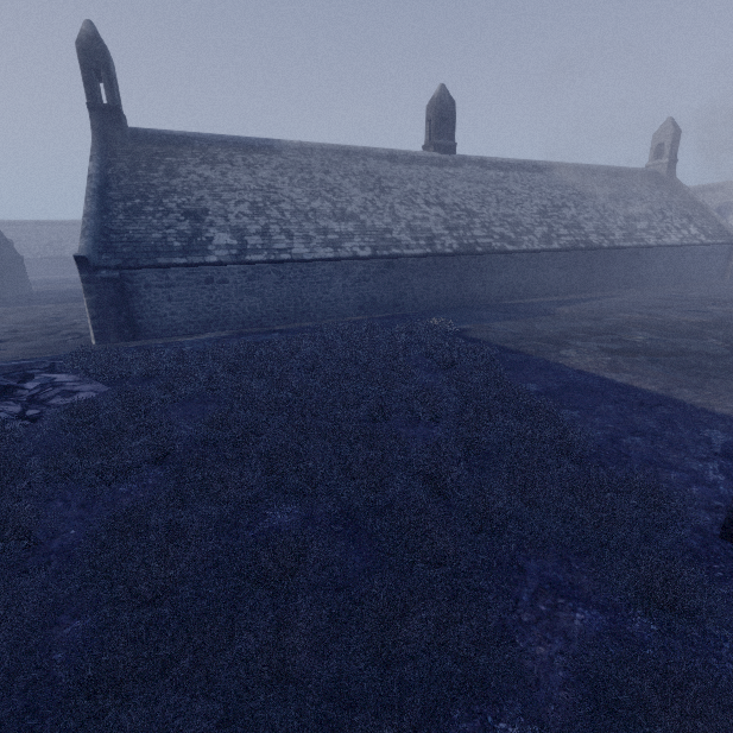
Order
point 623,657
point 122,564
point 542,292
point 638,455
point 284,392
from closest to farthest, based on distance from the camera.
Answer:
1. point 623,657
2. point 122,564
3. point 638,455
4. point 284,392
5. point 542,292

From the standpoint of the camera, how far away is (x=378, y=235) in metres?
18.9

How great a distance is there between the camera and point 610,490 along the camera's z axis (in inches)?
186

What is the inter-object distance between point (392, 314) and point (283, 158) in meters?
10.4

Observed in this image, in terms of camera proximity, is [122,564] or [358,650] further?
[122,564]

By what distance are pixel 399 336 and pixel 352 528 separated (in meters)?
9.53

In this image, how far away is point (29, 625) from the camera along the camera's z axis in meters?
3.44

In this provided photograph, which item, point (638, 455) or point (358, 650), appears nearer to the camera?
point (358, 650)

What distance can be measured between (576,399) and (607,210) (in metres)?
25.2

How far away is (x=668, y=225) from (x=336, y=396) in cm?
3241

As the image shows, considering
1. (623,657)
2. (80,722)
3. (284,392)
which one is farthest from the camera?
(284,392)

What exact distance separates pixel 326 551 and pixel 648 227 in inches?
1303

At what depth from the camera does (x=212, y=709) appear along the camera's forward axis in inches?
105

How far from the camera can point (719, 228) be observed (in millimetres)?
30311

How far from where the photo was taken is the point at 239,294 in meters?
16.3

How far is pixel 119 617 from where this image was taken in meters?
3.19

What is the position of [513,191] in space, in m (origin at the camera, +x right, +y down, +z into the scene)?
(9.78, -11.64, 25.18)

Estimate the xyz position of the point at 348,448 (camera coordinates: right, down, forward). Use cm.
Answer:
(-27, 123, 575)

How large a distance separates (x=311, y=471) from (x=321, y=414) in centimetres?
203

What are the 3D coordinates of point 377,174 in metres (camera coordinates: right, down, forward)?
(0.60, -11.21, 21.97)

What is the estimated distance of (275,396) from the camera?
7613 millimetres

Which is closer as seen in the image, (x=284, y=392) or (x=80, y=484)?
(x=80, y=484)

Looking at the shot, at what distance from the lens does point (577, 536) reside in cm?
426
